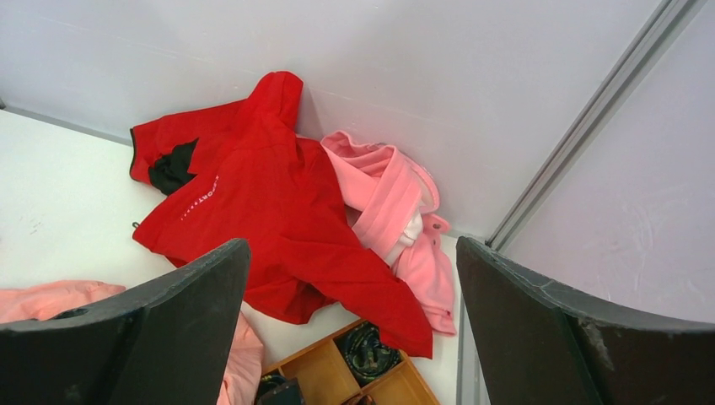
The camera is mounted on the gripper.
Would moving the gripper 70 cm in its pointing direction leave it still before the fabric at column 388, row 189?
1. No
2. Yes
1
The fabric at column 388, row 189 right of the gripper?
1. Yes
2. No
1
